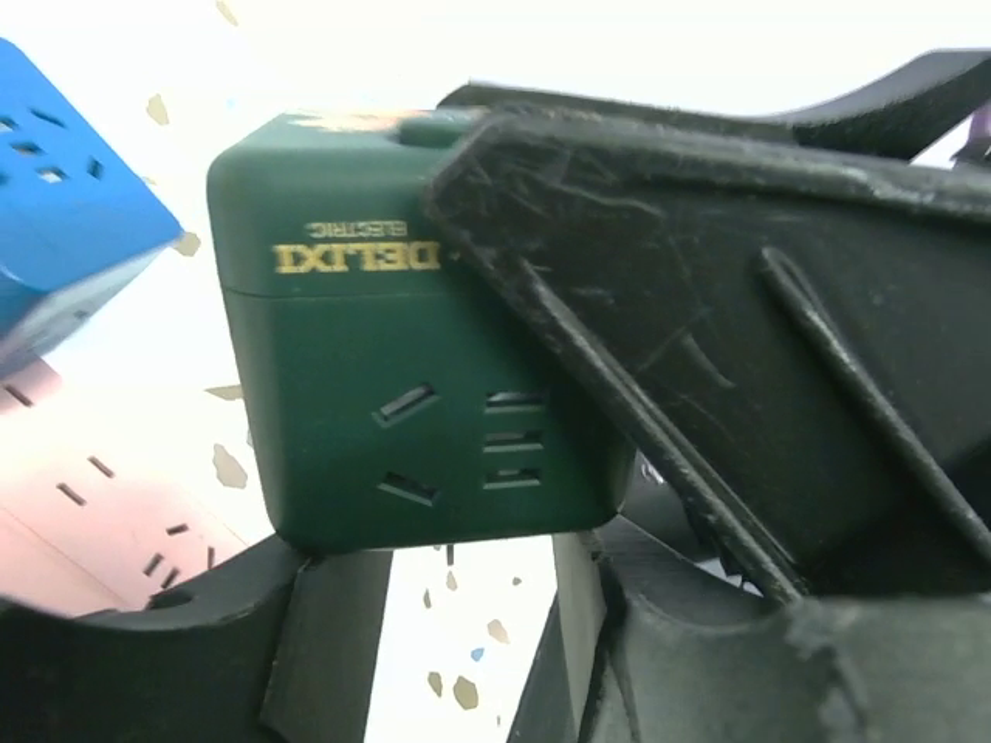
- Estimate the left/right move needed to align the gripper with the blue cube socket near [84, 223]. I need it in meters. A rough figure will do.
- The left-right offset of the blue cube socket near [84, 223] with respect to the end effector is 0.09m left.
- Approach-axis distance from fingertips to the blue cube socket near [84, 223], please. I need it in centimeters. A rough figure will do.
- To be level with the blue cube socket near [84, 223], the gripper must still advance 3cm.
